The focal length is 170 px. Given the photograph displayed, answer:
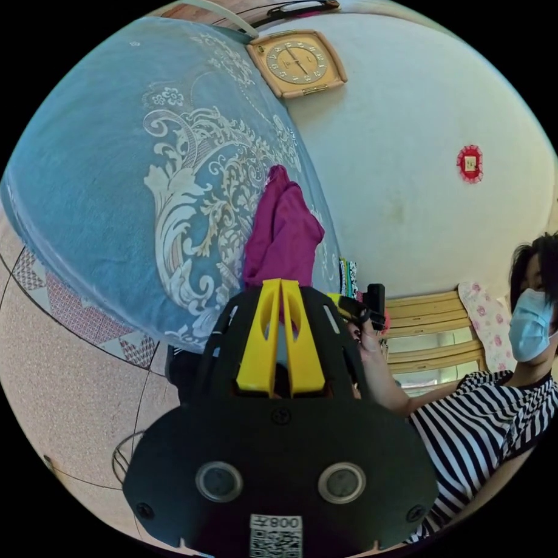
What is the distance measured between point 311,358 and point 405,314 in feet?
7.311

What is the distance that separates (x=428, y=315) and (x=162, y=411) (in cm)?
250.4

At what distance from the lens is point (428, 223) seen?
103.0 centimetres

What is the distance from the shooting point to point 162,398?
52.1 centimetres

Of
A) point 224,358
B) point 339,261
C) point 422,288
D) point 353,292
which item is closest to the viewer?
point 224,358

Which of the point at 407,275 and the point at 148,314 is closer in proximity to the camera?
the point at 148,314

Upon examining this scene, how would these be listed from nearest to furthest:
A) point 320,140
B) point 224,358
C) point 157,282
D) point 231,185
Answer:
point 224,358
point 157,282
point 231,185
point 320,140

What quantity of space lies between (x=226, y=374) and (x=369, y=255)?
1.687 metres

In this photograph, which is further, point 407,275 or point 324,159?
point 407,275

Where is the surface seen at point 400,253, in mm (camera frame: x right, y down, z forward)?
(1148, -251, 1358)

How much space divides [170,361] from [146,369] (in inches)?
4.48

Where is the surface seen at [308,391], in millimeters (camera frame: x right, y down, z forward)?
(12, 46, 59)

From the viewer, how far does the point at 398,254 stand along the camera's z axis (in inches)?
53.85

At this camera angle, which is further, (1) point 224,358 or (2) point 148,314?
(2) point 148,314

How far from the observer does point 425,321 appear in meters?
1.484

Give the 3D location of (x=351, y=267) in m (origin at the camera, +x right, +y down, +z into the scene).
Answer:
(0.575, -0.094, 1.271)

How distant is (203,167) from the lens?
0.190 m

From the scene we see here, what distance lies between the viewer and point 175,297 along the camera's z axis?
15.2cm

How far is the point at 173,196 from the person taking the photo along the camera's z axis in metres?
0.150

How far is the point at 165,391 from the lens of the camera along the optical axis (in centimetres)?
54.5

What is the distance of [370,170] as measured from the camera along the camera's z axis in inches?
34.73

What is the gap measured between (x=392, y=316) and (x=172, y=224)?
224.1 cm

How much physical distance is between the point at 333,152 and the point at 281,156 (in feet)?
2.003
